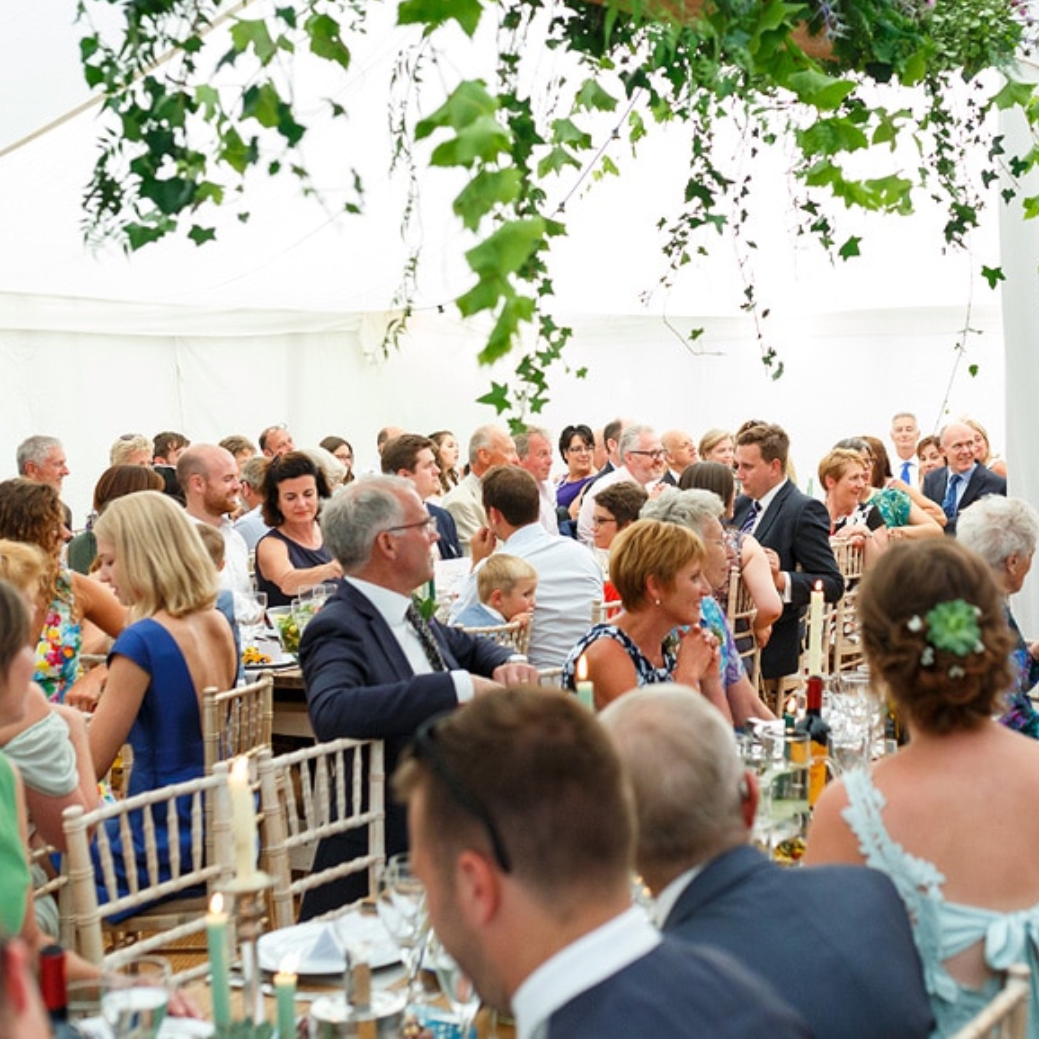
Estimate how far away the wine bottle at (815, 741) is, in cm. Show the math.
Opposite edges: (820, 675), (811, 808)
True size ≈ 31.1 cm
Apparent size = √((820 − 811)² + (808 − 675)²) = 133 px
Focal length ≈ 1680 px
Depth = focal length × true size / apparent size = 1680 × 31.1 / 133 = 392.8 cm
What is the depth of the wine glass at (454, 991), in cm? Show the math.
Opposite edges: (433, 930), (434, 1038)
True size ≈ 16.3 cm
Apparent size = √((434 − 433)² + (1038 − 930)²) = 108 px
Depth = focal length × true size / apparent size = 1680 × 16.3 / 108 = 253.6 cm
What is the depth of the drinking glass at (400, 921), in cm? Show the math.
Opposite edges: (401, 856), (409, 985)
True size ≈ 20.6 cm
Apparent size = √((409 − 401)² + (985 − 856)²) = 129 px
Depth = focal length × true size / apparent size = 1680 × 20.6 / 129 = 268.3 cm
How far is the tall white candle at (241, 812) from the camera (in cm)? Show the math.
Opposite edges: (238, 755), (247, 884)
True size ≈ 18.7 cm
Apparent size = √((247 − 238)² + (884 − 755)²) = 129 px
Depth = focal length × true size / apparent size = 1680 × 18.7 / 129 = 243.5 cm
